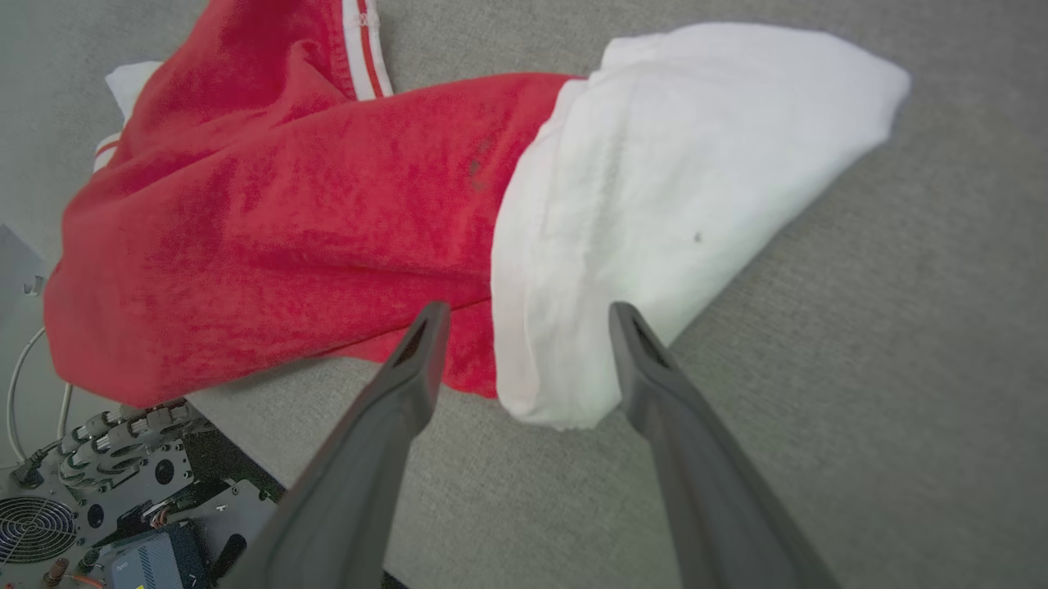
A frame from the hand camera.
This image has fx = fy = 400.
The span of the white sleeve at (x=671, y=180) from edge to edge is 7 centimeters.
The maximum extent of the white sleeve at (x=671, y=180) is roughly 12 centimeters.
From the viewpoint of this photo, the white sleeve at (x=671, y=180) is 10 centimeters away.
